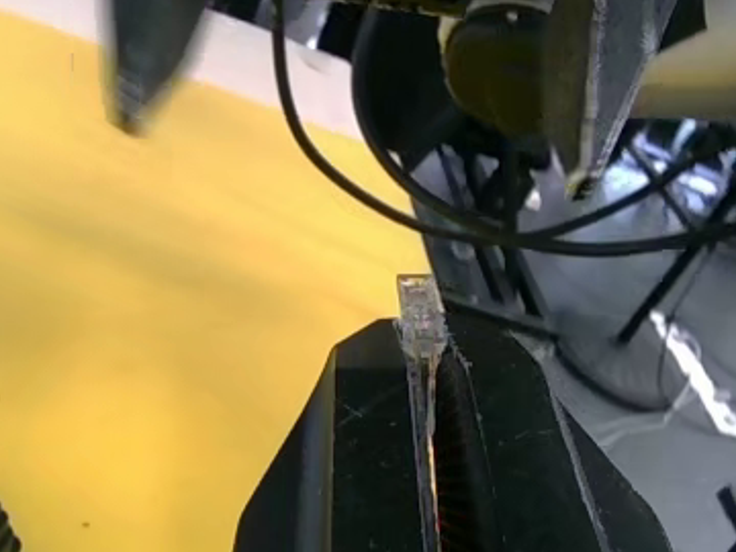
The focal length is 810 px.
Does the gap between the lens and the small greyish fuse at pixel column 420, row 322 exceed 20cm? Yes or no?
No.
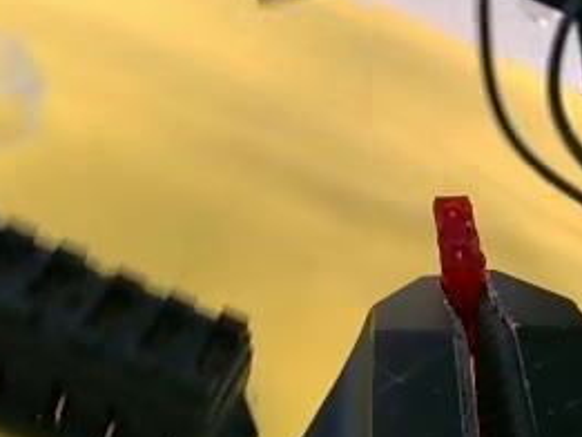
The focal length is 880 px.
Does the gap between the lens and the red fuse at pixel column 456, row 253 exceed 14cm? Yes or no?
No.
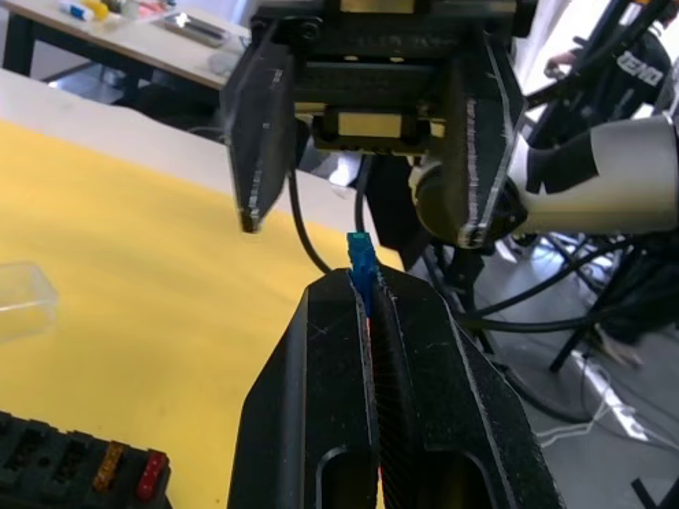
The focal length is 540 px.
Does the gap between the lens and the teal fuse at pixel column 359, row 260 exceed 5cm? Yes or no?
Yes.
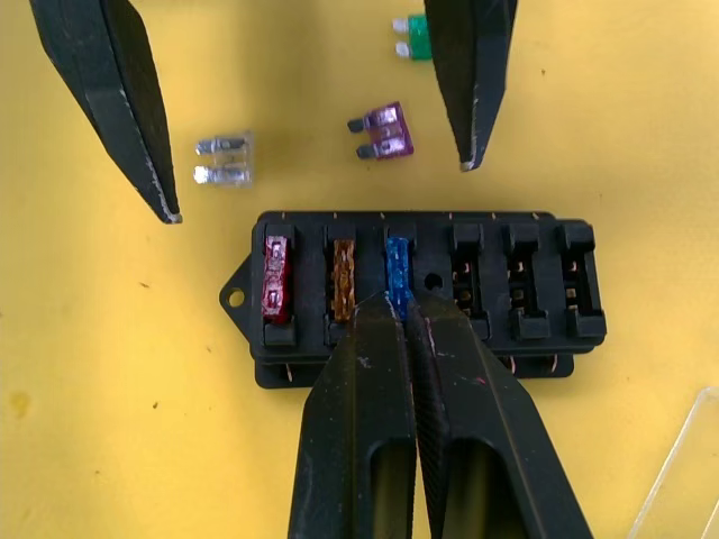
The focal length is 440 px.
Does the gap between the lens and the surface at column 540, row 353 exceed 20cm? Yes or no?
No.
